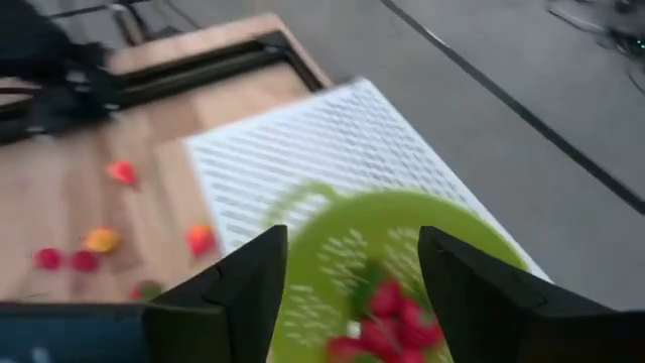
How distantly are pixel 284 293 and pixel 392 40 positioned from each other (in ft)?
7.328

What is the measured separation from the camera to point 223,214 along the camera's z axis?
0.281 m

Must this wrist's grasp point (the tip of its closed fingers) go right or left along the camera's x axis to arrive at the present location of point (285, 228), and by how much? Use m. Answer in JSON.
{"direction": "left", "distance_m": 0.023}

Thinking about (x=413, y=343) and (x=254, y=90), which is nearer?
(x=413, y=343)

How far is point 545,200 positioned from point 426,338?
156.1cm

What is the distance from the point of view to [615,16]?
89.98 inches

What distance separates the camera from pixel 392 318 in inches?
8.49

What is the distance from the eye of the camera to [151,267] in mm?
393

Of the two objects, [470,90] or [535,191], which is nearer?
[535,191]

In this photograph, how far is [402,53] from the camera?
205.3cm

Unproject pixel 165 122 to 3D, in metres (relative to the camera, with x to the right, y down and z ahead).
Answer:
(-0.255, -0.098, 0.529)

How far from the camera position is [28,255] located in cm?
39.7

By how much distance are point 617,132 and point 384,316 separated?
6.948ft

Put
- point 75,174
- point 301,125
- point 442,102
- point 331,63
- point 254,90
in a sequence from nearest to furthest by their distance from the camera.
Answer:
point 301,125 < point 75,174 < point 254,90 < point 442,102 < point 331,63

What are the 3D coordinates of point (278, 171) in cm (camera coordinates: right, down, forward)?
(-4.2, -1.1, 30.8)

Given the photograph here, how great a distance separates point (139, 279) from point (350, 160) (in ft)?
0.933

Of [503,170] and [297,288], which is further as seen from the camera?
[503,170]

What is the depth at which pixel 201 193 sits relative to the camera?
0.453 metres

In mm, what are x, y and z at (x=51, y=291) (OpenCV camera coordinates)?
(-312, 124, 374)

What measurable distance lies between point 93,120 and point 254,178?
0.383 meters

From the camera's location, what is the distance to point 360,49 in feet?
6.796

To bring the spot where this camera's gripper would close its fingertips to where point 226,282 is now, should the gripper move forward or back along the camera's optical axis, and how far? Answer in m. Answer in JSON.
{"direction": "back", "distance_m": 0.043}

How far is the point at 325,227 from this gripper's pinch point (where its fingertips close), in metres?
0.101

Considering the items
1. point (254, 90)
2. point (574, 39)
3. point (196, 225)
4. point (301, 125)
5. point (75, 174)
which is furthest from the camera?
point (574, 39)

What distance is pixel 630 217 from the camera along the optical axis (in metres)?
1.411

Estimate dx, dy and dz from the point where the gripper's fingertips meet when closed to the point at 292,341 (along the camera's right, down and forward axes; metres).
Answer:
(-0.029, 0.076, 0.087)

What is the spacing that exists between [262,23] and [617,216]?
165.3 cm
